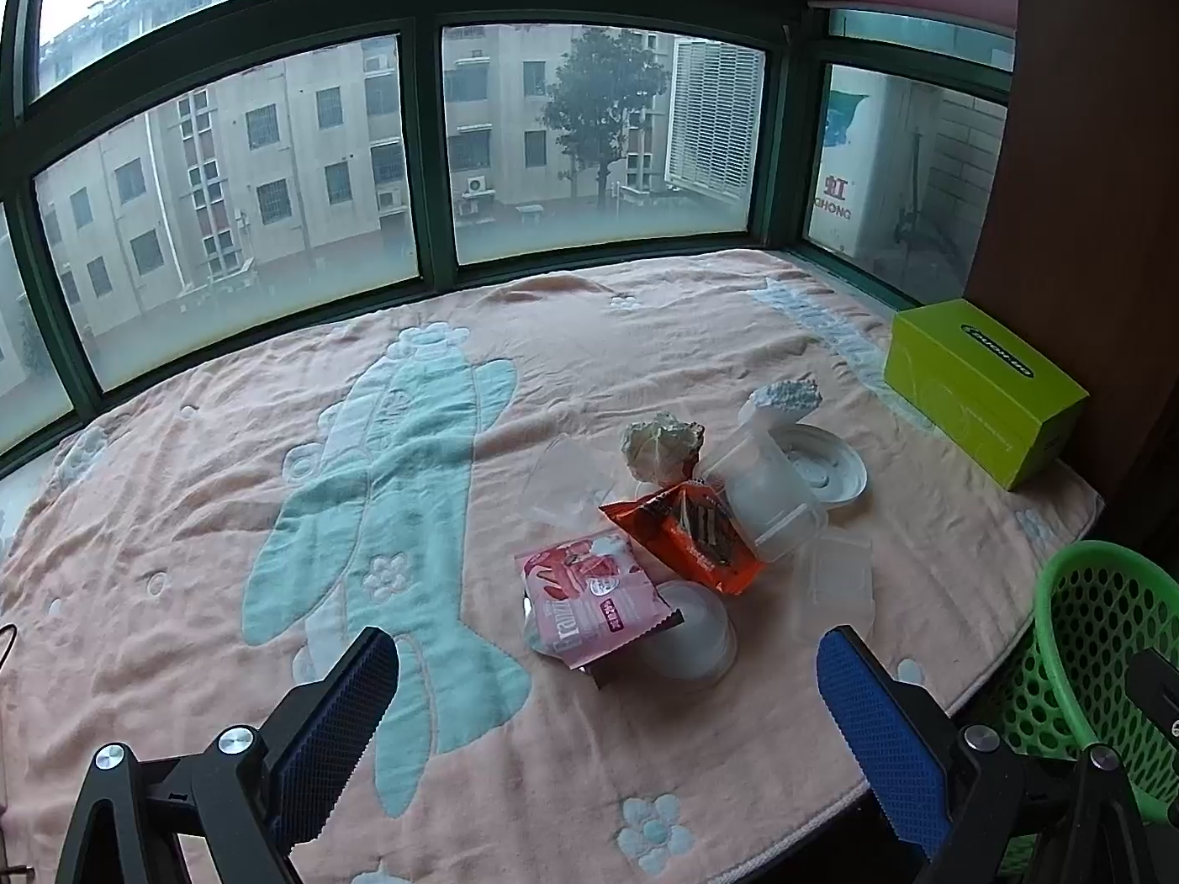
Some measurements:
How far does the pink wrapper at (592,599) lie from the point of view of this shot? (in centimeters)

about 26.8 centimeters

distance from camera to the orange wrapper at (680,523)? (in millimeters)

about 302 millimeters

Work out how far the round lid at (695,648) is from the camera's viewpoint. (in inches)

about 11.2 inches

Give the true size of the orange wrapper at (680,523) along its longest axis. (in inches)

about 3.1 inches

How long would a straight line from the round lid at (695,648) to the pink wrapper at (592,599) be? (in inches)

about 2.7 inches

